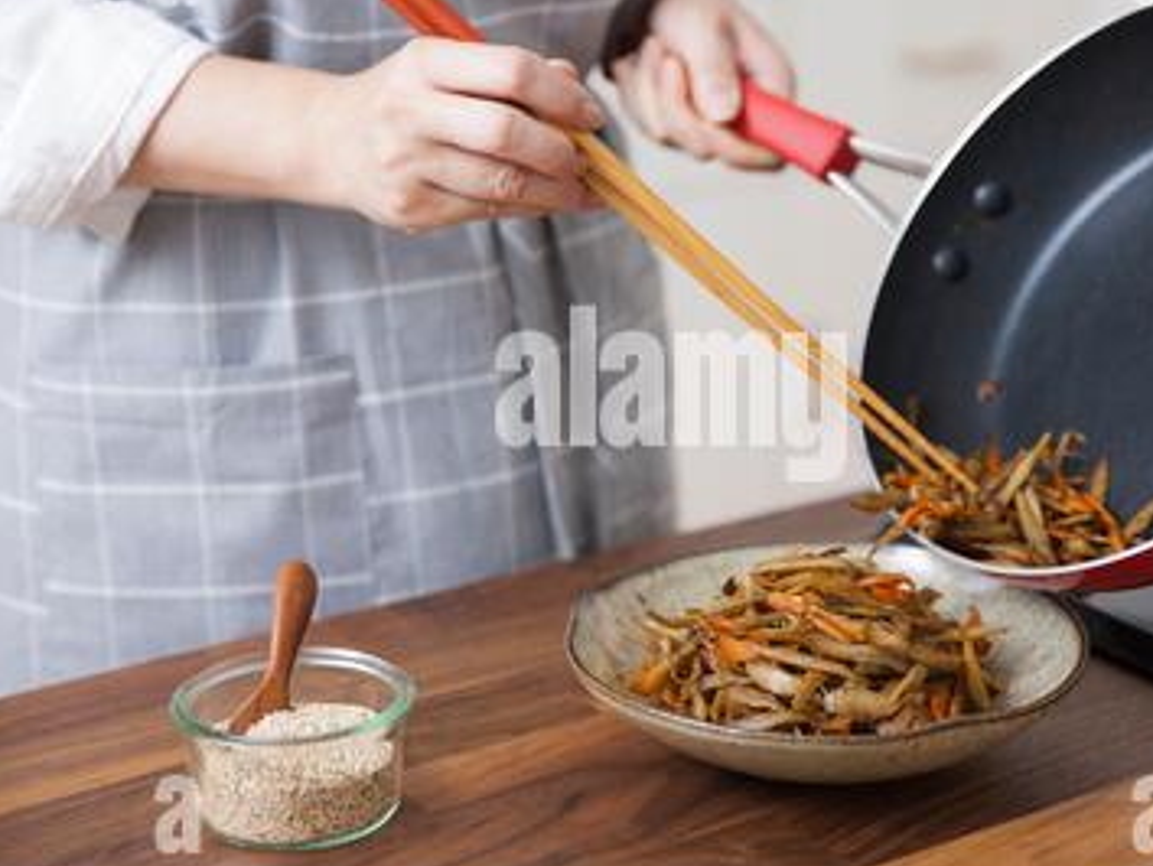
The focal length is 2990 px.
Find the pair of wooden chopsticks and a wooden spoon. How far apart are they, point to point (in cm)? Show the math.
Pair of wooden chopsticks: pixel (701, 255), depth ≈ 122.9 cm
Wooden spoon: pixel (281, 642), depth ≈ 117.2 cm
Offset in the image plane ≈ 22.7 cm
Depth offset = 122.9 - 117.2 = 5.7 cm
Total distance = sqrt(offset in the image plane^2 + depth offset^2) = sqrt(22.7^2 + 5.7^2) = 23.4 cm
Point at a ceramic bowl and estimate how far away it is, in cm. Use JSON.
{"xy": [828, 760], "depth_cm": 109.5}
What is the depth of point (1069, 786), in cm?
115.1
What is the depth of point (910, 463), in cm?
126.8
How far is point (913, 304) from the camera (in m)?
1.323
